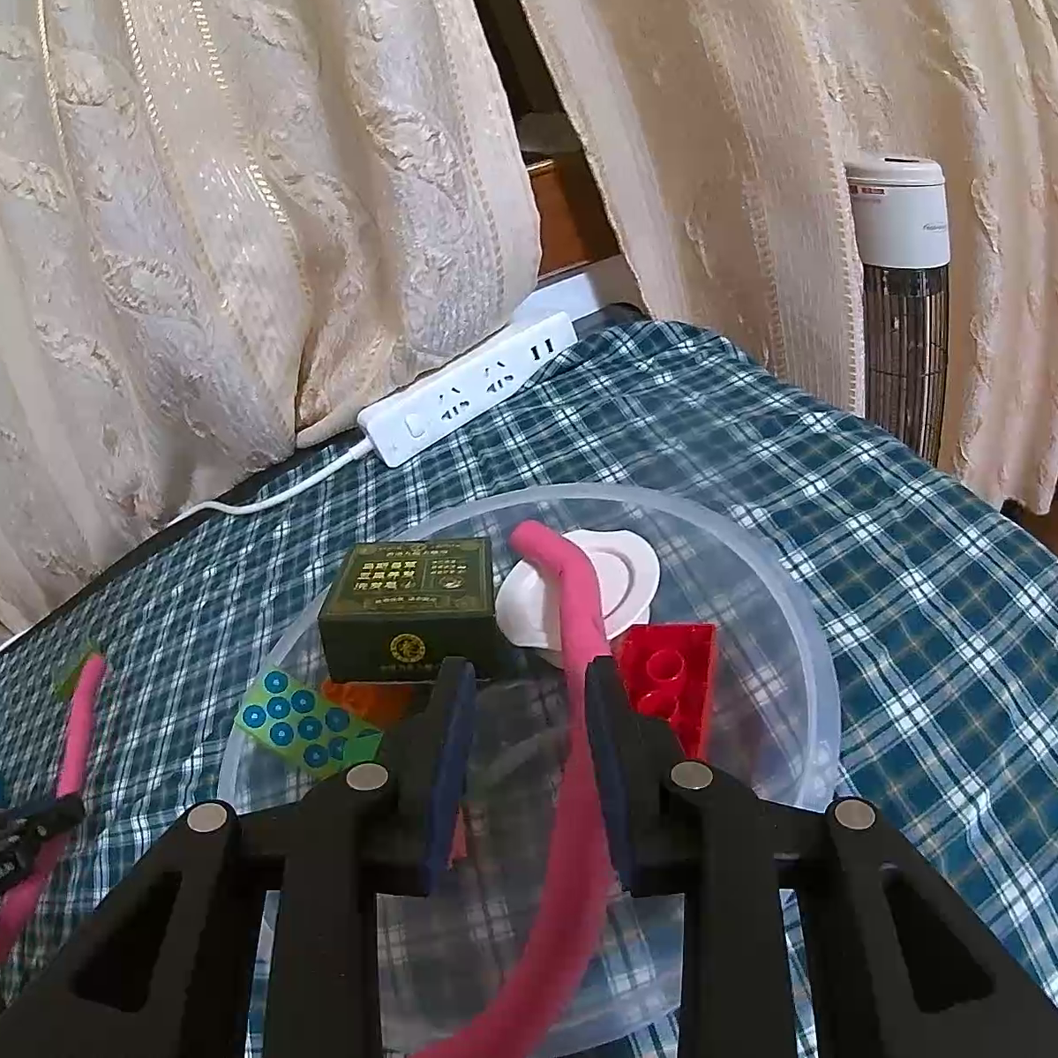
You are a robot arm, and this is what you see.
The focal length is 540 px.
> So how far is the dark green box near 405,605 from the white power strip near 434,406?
24cm.
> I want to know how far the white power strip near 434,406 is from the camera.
39cm.
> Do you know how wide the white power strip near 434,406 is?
5cm.
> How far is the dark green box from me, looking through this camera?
19cm.
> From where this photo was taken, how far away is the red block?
17cm.
